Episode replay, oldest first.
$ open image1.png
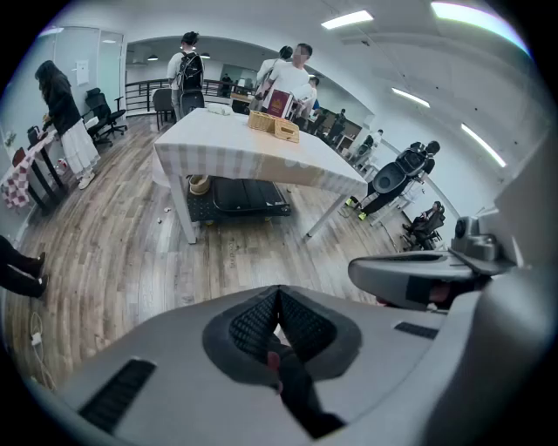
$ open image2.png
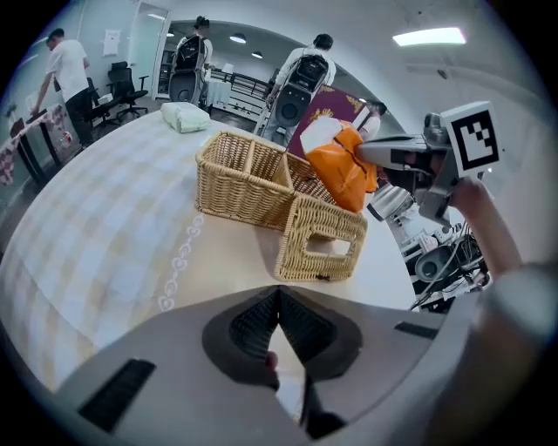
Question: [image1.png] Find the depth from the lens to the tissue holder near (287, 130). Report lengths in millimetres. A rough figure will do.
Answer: Depth: 732 millimeters.

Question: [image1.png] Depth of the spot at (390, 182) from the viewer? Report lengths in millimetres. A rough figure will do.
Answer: 1592 millimeters, roughly.

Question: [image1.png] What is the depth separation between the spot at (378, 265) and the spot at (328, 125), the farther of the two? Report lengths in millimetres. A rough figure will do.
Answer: Roughly 3099 millimeters.

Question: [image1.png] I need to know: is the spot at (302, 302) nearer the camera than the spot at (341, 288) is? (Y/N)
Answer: Y.

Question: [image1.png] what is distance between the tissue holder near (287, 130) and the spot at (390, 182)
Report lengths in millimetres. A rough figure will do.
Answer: That's roughly 1841 millimeters.

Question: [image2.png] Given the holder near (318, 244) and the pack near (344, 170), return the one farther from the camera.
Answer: Probably the holder.

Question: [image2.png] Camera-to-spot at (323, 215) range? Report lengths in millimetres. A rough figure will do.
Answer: 191 millimeters from the camera.

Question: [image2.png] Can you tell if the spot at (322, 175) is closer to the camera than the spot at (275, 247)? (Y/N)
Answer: Y.

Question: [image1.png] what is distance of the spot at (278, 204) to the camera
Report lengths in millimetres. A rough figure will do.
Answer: The depth is 1205 millimeters.

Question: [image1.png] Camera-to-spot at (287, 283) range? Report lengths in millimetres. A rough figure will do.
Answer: The depth is 974 millimeters.

